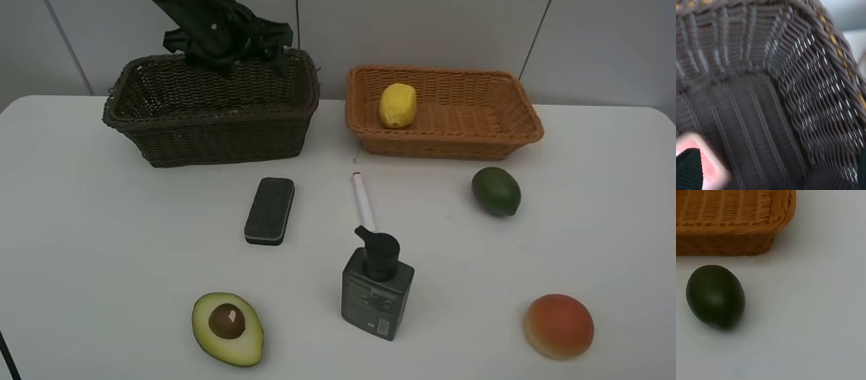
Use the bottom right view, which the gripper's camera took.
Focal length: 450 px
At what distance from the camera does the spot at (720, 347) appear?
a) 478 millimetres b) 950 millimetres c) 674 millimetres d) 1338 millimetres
a)
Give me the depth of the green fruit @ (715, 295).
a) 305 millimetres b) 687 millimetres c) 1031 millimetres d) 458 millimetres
d)
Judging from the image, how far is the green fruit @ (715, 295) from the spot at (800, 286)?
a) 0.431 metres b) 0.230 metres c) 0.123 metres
c)
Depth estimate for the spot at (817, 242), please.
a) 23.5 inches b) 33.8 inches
a)
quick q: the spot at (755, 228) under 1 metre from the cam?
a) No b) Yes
b)
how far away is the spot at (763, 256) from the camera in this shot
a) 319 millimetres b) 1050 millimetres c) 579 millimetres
c)
